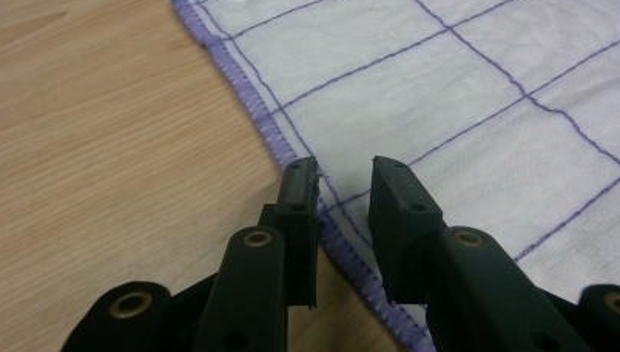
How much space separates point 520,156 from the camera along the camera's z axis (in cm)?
11.9

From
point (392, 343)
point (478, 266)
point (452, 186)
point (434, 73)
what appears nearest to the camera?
point (478, 266)

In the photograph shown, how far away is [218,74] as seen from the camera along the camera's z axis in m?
0.142

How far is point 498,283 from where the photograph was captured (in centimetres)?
5.7

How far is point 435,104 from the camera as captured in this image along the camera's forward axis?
0.429 ft

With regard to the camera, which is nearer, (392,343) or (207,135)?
(392,343)

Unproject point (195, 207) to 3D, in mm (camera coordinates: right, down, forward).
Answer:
(-39, 11, 115)

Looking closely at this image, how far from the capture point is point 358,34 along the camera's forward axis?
150 millimetres

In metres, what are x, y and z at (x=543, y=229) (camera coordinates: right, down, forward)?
(0.075, 0.017, 0.106)

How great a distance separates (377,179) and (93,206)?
98 millimetres

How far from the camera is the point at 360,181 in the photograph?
102 millimetres

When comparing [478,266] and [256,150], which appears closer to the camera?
[478,266]

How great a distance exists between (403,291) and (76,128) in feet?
0.442

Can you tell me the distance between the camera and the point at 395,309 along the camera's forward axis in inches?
3.57

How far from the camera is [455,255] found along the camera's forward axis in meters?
0.064

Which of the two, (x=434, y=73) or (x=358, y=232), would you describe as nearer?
(x=358, y=232)

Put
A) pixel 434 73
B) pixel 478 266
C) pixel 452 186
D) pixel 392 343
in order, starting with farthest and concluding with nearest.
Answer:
1. pixel 434 73
2. pixel 452 186
3. pixel 392 343
4. pixel 478 266

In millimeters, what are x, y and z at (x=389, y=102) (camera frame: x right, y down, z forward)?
(31, -29, 132)

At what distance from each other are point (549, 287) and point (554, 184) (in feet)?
0.126

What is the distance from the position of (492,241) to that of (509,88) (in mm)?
91

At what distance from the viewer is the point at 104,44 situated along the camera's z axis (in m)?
0.154

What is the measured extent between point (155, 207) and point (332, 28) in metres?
0.107

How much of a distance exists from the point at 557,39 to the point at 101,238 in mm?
197
